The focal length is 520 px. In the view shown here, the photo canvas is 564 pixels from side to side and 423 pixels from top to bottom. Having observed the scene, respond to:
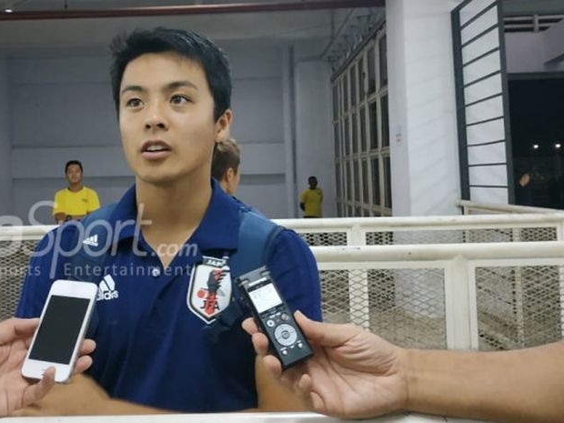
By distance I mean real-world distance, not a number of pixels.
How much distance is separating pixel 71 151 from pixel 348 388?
1100 centimetres

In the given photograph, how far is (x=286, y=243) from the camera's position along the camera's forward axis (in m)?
1.02

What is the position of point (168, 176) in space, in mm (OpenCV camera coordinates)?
(-224, -70, 1032)

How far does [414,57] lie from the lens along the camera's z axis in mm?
4564

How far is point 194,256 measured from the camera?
40.5 inches

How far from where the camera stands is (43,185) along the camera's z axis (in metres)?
10.8

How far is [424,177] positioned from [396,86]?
3.10 feet

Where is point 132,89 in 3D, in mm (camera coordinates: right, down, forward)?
(-297, -242, 1031)

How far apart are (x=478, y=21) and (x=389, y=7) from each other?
869 millimetres

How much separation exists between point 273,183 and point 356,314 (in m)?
9.06

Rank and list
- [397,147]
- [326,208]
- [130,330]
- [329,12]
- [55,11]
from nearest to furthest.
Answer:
[130,330] → [397,147] → [55,11] → [329,12] → [326,208]

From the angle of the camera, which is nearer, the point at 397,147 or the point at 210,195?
the point at 210,195

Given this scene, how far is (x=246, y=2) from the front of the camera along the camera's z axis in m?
8.19

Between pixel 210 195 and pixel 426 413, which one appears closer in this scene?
pixel 426 413

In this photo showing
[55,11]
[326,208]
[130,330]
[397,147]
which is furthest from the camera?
[326,208]

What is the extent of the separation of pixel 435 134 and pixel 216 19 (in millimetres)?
3899

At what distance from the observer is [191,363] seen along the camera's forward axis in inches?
39.5

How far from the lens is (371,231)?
8.79ft

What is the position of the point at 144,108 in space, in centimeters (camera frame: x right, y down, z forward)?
(-27, -20, 102)

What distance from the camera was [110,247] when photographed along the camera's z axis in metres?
1.04

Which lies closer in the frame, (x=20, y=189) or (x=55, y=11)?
(x=55, y=11)

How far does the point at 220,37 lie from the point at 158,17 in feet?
2.82

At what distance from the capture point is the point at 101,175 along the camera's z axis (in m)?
10.6
